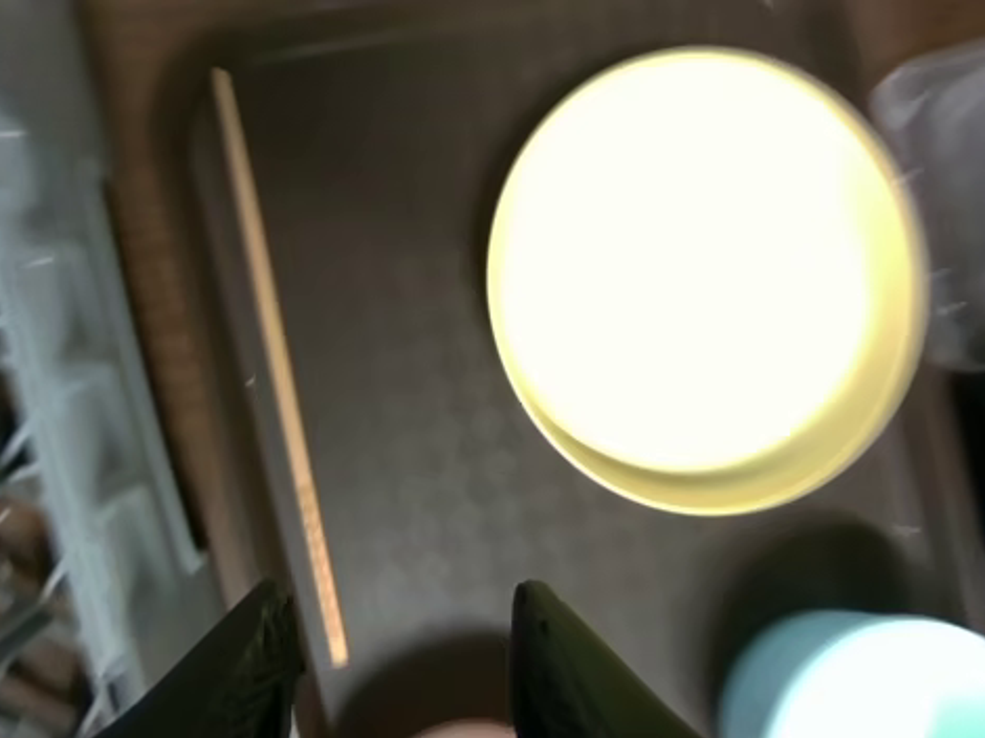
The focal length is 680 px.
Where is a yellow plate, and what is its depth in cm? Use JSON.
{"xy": [707, 265], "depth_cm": 28.9}
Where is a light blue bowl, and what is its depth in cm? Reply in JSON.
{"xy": [851, 682], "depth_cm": 29.1}
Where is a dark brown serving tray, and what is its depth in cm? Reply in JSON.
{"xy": [395, 95], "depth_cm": 27.6}
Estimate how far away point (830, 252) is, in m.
0.292
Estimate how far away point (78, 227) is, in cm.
21.9
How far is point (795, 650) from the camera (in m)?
0.267
